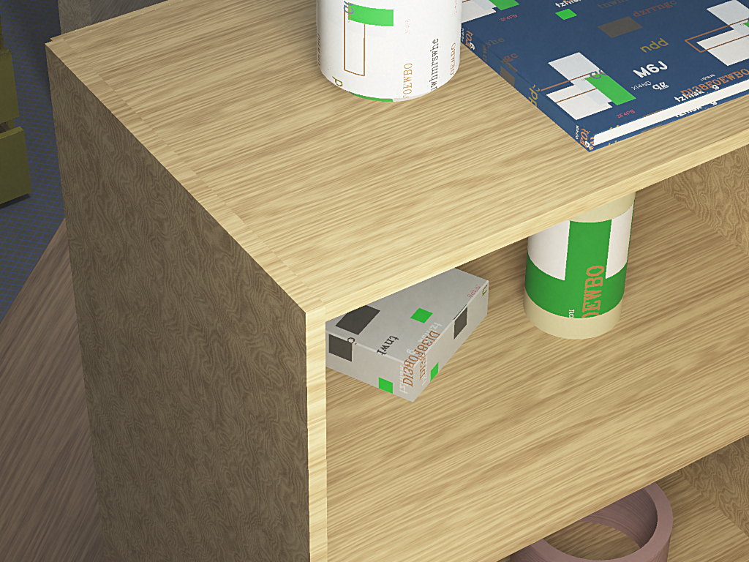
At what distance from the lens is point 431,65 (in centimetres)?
86.4

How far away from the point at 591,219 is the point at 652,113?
0.495 ft

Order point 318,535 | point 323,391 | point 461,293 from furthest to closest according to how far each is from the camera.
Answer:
1. point 461,293
2. point 318,535
3. point 323,391

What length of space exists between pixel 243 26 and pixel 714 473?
468mm

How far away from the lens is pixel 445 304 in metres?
1.03

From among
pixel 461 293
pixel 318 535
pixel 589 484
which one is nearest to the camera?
pixel 318 535

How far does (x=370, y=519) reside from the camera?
3.114 ft

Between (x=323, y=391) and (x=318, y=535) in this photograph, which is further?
(x=318, y=535)

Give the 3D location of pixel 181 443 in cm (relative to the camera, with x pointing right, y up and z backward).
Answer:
(-9.4, -7.8, -94.6)

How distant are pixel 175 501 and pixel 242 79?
0.747 feet

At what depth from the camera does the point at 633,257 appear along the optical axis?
1.11m

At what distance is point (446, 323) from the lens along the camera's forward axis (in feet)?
3.35

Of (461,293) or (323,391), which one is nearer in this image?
(323,391)

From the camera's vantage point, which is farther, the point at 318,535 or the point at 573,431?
the point at 573,431

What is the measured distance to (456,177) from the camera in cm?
83.3

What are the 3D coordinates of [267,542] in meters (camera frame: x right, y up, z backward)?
(-0.049, -0.119, -0.892)

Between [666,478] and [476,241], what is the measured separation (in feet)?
1.62

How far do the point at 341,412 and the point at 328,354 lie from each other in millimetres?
35

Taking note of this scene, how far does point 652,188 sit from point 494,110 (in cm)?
30.7

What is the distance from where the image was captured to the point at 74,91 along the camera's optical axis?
2.947 ft

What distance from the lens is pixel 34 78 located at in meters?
3.18

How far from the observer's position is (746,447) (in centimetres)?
117.8

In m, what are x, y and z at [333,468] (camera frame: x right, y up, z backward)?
(-0.020, -0.094, -0.975)
